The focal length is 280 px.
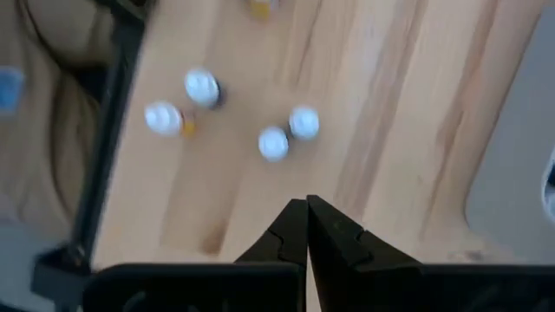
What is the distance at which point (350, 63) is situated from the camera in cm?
19.6

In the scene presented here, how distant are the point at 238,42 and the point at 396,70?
0.112 m

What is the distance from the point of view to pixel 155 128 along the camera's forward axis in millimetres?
159

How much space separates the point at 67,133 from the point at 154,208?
0.361 m

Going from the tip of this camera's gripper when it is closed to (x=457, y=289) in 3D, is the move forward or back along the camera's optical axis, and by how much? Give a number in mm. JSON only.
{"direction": "back", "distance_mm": 73}

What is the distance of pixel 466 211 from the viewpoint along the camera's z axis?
0.663 ft

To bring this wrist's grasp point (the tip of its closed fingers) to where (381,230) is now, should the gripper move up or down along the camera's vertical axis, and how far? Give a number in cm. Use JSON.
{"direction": "down", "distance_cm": 3.5}

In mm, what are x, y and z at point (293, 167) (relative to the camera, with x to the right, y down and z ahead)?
(10, 7, 202)

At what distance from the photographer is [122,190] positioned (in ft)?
0.667

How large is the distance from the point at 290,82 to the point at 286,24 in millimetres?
40

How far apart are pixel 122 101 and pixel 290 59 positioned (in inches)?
4.83

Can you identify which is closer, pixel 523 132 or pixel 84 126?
pixel 523 132

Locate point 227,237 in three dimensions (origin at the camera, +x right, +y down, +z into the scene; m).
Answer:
(-0.038, 0.058, 0.205)

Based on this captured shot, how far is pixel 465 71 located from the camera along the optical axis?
0.643 ft

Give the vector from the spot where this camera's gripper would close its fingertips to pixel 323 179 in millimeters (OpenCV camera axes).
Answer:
(22, -2, 93)

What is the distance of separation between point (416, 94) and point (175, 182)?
0.182 m

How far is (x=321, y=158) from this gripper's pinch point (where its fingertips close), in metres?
0.096

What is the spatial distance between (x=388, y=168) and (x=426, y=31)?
99mm

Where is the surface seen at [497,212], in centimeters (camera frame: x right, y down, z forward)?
(15.8, 4.0, 20.2)

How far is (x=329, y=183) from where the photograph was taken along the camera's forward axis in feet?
0.663

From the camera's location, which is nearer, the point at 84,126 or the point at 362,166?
the point at 362,166

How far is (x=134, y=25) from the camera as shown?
0.193 m

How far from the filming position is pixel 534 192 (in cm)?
20.0

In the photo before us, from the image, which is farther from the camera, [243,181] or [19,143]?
[19,143]

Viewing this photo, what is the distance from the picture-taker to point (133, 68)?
0.198 m
